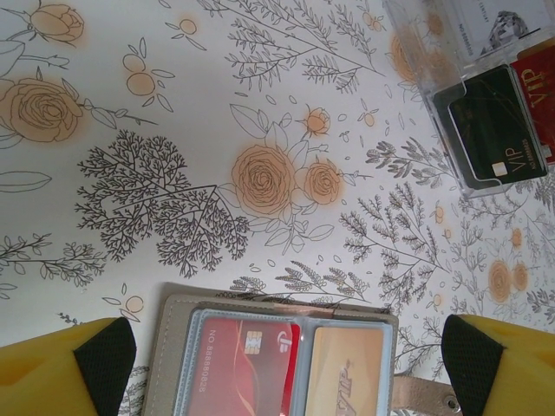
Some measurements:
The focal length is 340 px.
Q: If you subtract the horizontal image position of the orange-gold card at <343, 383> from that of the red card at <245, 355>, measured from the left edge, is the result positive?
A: no
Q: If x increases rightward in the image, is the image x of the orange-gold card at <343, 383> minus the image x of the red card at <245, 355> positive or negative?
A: positive
